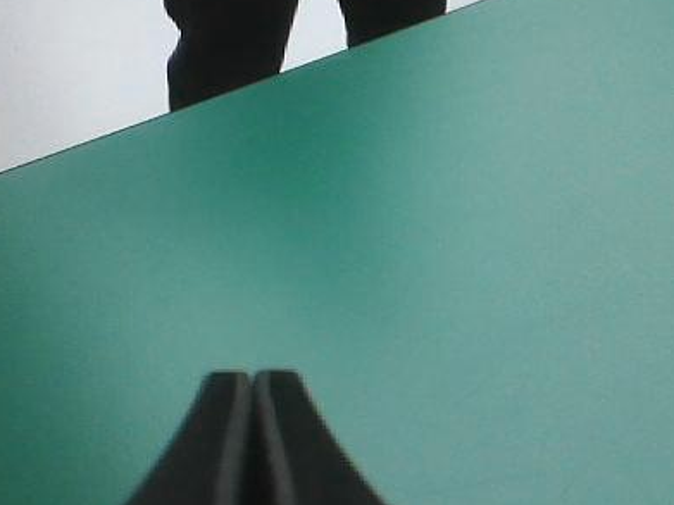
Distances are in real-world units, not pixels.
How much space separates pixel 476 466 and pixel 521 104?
1.037ft

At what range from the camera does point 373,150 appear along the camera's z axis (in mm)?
693

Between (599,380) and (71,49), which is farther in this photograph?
(71,49)

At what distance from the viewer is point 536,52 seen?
75.4 centimetres

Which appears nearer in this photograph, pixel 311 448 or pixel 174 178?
pixel 311 448

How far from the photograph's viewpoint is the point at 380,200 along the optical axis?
663mm

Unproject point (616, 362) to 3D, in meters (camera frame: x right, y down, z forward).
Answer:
(0.179, 0.071, 0.583)

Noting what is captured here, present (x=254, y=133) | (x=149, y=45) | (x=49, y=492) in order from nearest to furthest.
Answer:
1. (x=49, y=492)
2. (x=254, y=133)
3. (x=149, y=45)

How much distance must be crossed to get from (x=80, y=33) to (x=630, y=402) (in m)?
1.746

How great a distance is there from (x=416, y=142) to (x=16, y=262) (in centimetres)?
33.0

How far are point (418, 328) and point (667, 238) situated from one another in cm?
19.3

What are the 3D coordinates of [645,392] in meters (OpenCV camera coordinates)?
(0.193, 0.087, 0.570)

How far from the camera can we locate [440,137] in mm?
700

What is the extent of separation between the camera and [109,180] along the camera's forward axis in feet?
2.232

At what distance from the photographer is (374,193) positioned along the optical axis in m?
0.667

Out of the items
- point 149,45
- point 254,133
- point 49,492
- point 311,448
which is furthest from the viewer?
point 149,45

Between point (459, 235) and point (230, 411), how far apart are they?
21.69 inches

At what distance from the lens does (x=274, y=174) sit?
2.232 ft

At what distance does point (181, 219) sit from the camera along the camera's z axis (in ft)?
2.151

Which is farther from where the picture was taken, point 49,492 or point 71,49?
point 71,49

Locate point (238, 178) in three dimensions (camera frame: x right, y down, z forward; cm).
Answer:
(-7.9, -6.0, 67.9)

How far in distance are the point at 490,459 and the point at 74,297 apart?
1.013ft

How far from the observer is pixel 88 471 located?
54.2cm
